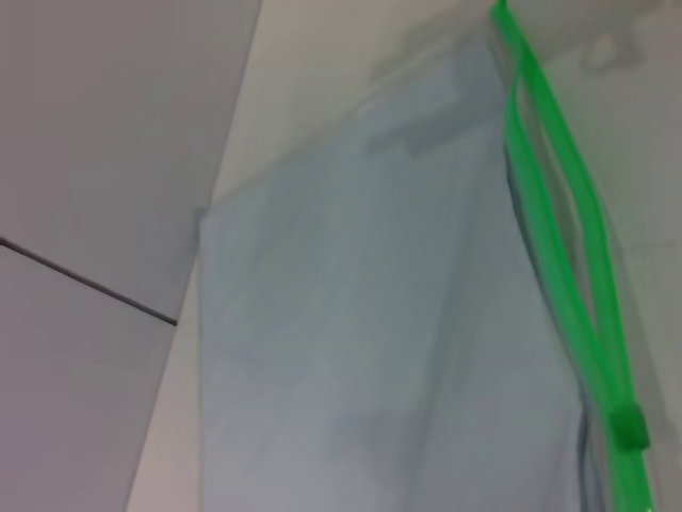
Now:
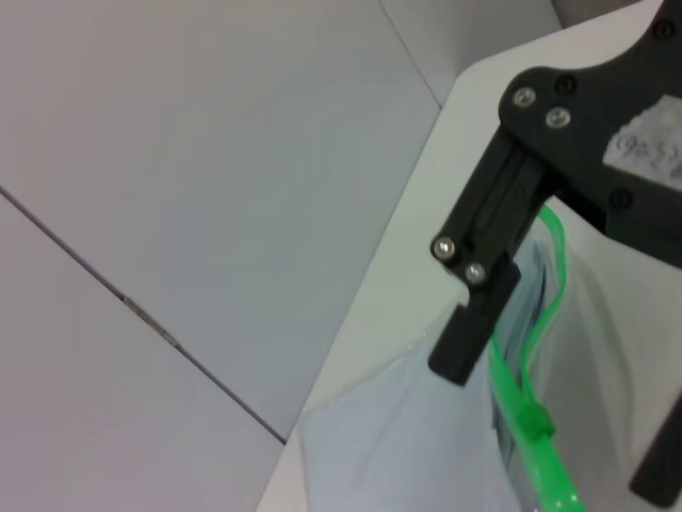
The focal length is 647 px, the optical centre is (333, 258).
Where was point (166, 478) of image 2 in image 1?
[31, 393]
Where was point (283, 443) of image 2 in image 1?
[175, 323]
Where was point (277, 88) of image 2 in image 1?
out of view
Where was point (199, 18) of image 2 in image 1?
out of view
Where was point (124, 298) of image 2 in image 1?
out of view
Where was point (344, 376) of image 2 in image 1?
[226, 237]
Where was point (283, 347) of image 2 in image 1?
[148, 219]
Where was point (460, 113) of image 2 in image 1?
out of view
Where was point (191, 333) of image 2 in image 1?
[17, 223]
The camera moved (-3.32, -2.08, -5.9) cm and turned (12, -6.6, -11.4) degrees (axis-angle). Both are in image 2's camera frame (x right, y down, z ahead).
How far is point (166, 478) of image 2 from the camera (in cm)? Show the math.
Match in image 1: (31, 393)
Lens distortion: small
With the camera's turn undone = (31, 393) rotated by (-12, 6.6, 11.4) degrees = (69, 474)
Shift in x = 69 − 166 = -97 px
Pixels from centre = 69 − 333 = -264 px
Depth = (focal length × move right − pixels from centre × move ahead) ÷ shift = (647 × (-3.32) − (-264) × (-5.9)) ÷ (-97) = (-2148.04 − 1557.6) ÷ (-97) = -3705.64 ÷ (-97) = 38.2 cm
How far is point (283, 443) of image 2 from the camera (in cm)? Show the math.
Match in image 1: (175, 323)
Lens distortion: small
With the camera's turn undone = (175, 323) rotated by (-12, 6.6, 11.4) degrees = (224, 435)
Shift in x = 224 − 283 = -59 px
Pixels from centre = 224 − 333 = -109 px
Depth = (focal length × move right − pixels from centre × move ahead) ÷ shift = (647 × (-3.32) − (-109) × (-5.9)) ÷ (-59) = (-2148.04 − 643.1) ÷ (-59) = -2791.14 ÷ (-59) = 47.3 cm
